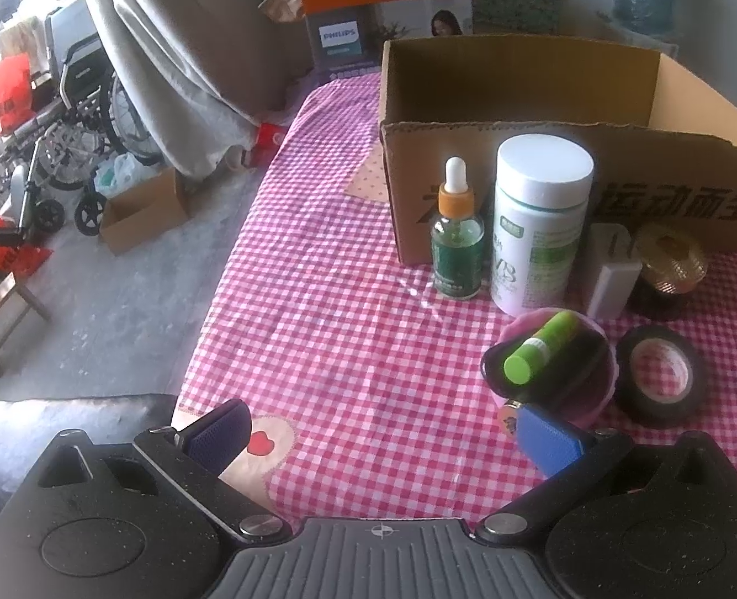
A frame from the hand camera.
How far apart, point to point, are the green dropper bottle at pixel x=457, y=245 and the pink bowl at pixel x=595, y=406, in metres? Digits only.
0.115
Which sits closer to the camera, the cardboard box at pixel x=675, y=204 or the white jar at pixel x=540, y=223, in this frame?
white jar
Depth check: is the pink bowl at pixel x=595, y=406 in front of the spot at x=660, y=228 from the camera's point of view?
yes
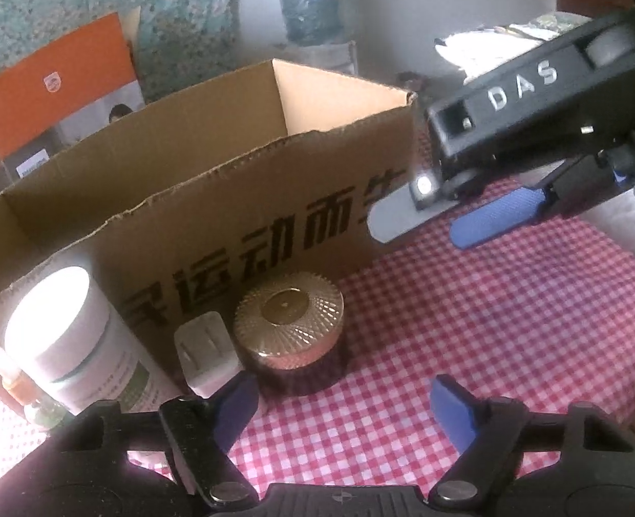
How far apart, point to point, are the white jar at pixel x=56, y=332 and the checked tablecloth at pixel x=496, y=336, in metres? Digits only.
0.211
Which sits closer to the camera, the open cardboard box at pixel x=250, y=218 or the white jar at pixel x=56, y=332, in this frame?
white jar
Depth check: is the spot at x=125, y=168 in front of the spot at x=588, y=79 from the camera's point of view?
no
